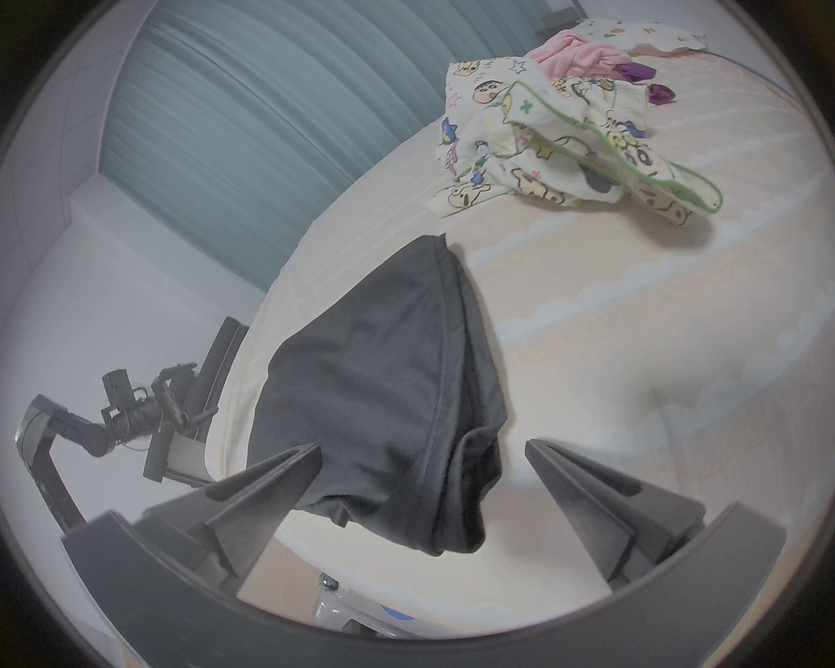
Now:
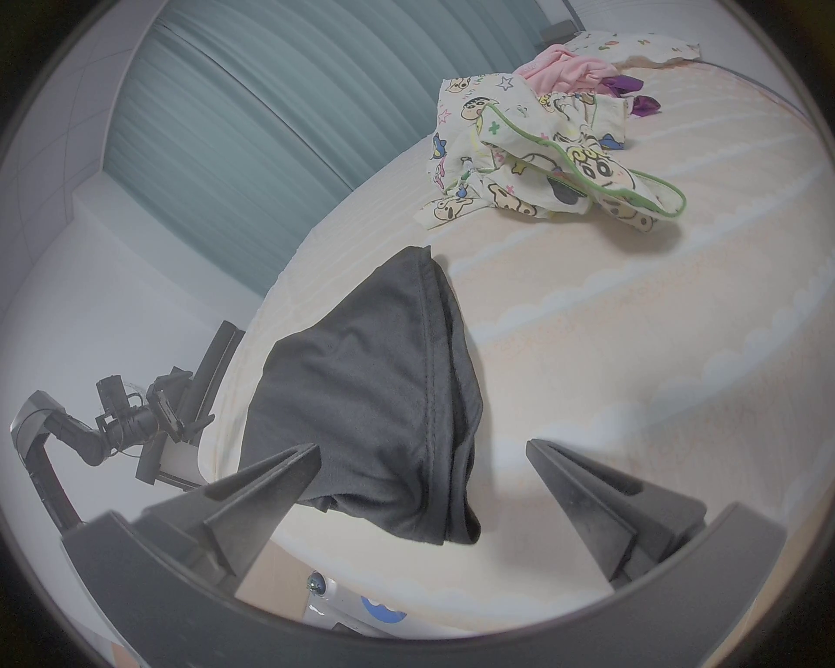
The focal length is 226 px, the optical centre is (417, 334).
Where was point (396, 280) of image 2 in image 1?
[409, 271]
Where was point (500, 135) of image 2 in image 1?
[533, 114]
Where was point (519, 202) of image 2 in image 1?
[546, 189]
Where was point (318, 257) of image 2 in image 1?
[321, 250]
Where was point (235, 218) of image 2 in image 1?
[236, 213]
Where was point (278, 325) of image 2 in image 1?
[283, 321]
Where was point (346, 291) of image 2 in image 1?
[354, 284]
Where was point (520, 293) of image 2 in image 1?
[553, 287]
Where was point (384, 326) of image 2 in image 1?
[402, 322]
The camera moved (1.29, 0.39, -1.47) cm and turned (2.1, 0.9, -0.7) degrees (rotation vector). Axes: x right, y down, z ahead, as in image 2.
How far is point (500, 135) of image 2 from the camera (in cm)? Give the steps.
Match in image 1: (533, 114)
Lens distortion: too large to triangulate
Estimated depth ≈ 9.9 cm
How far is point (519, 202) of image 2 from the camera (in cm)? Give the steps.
Match in image 1: (546, 189)
Lens distortion: too large to triangulate
Estimated depth ≈ 15.5 cm
